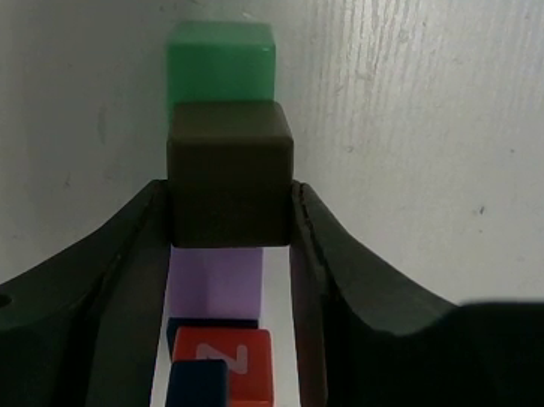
On screen, relative to the green block located at (x=221, y=65), is the purple block located at (x=215, y=285) up or down? Format: JSON

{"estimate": "down"}

To reach the brown block located at (x=233, y=171) in this image, which way should the purple block located at (x=215, y=285) go vertically? Format: JSON

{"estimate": "up"}

